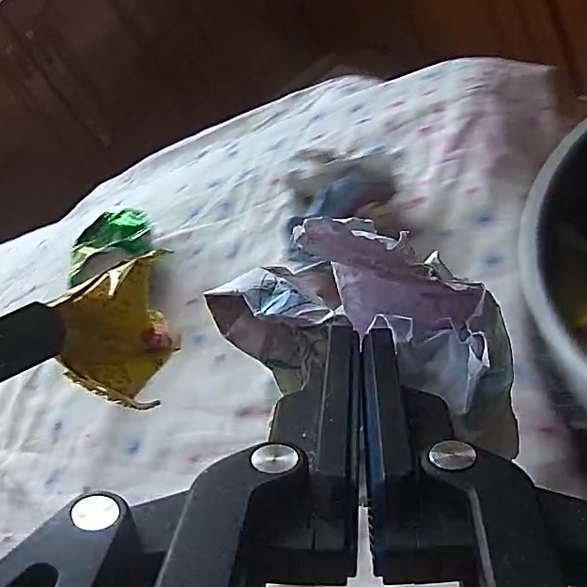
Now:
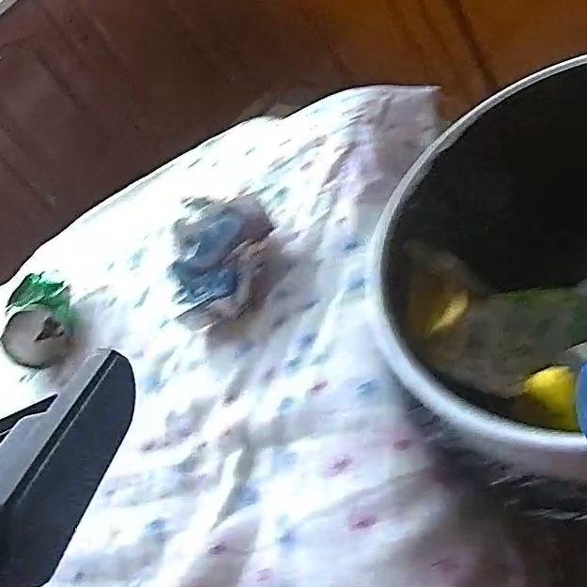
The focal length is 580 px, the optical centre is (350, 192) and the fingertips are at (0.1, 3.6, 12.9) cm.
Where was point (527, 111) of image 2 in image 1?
out of view
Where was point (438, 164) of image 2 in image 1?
[585, 148]
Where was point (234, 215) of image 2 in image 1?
[359, 174]
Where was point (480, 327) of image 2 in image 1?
out of view
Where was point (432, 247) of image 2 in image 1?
[577, 231]
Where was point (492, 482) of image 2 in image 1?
out of view
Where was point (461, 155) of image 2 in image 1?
out of view
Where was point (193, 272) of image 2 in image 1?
[310, 229]
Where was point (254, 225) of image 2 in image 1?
[380, 187]
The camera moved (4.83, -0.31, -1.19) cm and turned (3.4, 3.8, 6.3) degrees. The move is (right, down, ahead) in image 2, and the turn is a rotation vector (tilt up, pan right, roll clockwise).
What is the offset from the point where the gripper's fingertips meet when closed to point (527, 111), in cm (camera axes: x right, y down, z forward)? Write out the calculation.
In image 1: out of view, so can't triangulate
Estimated depth: about 27.8 cm
Right of the camera: about 8.8 cm
Down from the camera: about -4.1 cm
From the fingertips = (right, down, depth) - fingertips = (8.8, -4.1, 27.8) - (0.1, 3.6, 12.9) = (8.7, -7.7, 14.9) cm
If I closed now, would that point be between the fingertips? no
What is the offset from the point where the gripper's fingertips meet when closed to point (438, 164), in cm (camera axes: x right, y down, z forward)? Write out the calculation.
In image 1: (585, 148)
Lens distortion: too large to triangulate
Estimated depth: about 27.3 cm
Right of the camera = (x - centre x) * depth / focal length = (438 - 350) * 27.3 / 580 = 4.1 cm
Down from the camera = (y - centre y) * depth / focal length = (164 - 192) * 27.3 / 580 = -1.3 cm
From the fingertips = (right, down, depth) - fingertips = (4.1, -1.3, 27.3) - (0.1, 3.6, 12.9) = (4.0, -4.9, 14.4) cm
If I closed now, would that point be between the fingertips? no
